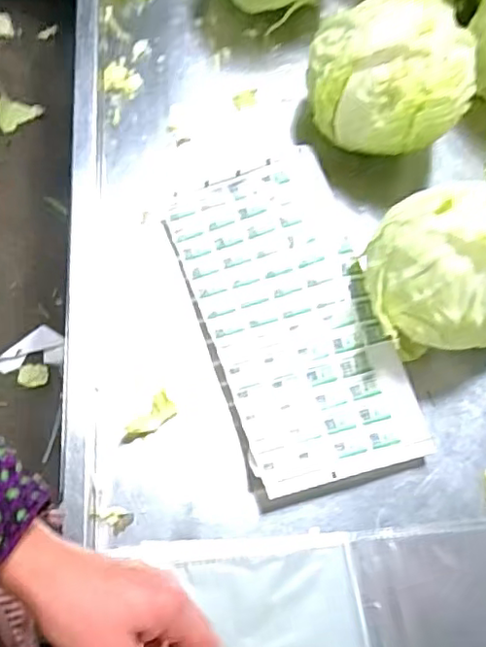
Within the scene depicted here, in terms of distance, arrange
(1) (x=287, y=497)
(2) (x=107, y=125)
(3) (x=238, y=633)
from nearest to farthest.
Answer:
(3) (x=238, y=633) → (1) (x=287, y=497) → (2) (x=107, y=125)

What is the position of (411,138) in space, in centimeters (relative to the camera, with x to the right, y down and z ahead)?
(12.7, -13.8, 56.2)

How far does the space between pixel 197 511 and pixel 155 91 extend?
39.4 cm

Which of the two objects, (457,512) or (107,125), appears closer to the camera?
(457,512)

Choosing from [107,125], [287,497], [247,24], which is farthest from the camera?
[247,24]

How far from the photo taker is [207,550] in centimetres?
42.6

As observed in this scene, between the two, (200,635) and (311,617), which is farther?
(311,617)

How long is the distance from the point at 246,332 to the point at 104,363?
0.118 m

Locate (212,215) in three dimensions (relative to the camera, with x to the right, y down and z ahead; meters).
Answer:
(-0.033, -0.084, 0.547)

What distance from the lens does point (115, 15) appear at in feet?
2.141

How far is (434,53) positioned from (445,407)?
0.266 m

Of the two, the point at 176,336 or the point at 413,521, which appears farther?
the point at 176,336

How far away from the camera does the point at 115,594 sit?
296 mm

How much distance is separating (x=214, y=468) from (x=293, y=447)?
0.203ft

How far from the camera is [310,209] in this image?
559 mm

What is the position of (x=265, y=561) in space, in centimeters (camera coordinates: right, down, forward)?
(1.5, 17.8, 42.7)

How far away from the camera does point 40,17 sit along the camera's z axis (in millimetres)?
1588

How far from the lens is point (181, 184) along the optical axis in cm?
55.2

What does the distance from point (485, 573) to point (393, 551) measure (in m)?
0.069

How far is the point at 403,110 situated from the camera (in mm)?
541

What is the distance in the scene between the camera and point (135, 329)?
511 mm

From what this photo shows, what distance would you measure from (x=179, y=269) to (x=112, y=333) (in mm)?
87

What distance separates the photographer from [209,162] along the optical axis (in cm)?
56.9
